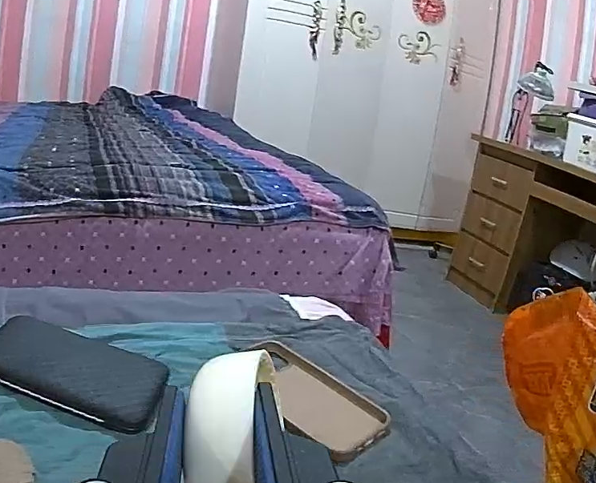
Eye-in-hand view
What's the range from the camera to the white paper bowl at (229, 468)? (in centimetres) No need to be exact. Write numbers in words.
Answer:
ten centimetres
Distance of the point at (419, 447) from the lens? (in centimetres) No need to be exact. Write numbers in words.
Answer:
thirty-six centimetres
Is the point at (402, 126) located more distant from the camera compared to the point at (200, 247)? Return a boolean.
Answer:
true
Let me know the depth of the point at (44, 47). (in centimetres) No need to be exact. Write numbers in words.
Answer:
two hundred thirty-two centimetres
I'd like the distance from the camera to the point at (49, 109). (in centimetres) No need to be exact. Write numbers in words.
Answer:
one hundred ninety-two centimetres
How far into the scene is the point at (576, 418), counting from the camera? (in centimetres) No need to be exact. Write numbers in words.
Answer:
seventeen centimetres
distance from camera to the point at (557, 468)? (in centimetres) No need to be exact. Write numbers in words.
Answer:
seventeen centimetres
